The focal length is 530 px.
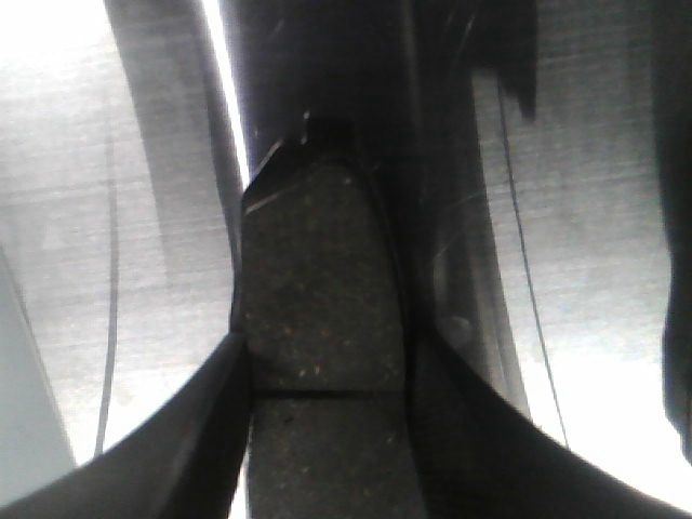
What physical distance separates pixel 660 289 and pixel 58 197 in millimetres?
142

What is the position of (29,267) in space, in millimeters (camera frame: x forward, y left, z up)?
(132, 74, -8)

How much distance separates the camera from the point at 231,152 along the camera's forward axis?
0.119m

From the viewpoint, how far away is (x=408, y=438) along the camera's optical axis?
4.32 inches

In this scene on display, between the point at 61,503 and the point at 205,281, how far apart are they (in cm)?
6.5

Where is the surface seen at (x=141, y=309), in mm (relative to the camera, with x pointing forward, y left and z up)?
(135, 48, -18)

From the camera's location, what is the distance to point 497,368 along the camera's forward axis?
13.4 cm

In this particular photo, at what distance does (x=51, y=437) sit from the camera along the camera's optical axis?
5.81 inches

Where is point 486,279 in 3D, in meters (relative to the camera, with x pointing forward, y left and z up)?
(0.126, -0.037, -0.010)

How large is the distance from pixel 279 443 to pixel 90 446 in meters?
0.067

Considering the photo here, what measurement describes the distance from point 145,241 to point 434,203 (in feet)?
0.226

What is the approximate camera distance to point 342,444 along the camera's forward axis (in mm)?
113

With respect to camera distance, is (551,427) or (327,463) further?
(551,427)

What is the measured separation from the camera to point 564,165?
0.379 feet

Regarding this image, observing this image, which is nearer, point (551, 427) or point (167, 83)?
point (167, 83)

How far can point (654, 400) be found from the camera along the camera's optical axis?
137mm

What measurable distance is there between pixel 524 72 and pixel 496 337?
6.2cm

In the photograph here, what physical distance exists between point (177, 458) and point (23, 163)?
0.087 metres

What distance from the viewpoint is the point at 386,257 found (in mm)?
108

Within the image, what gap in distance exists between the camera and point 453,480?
0.262 feet
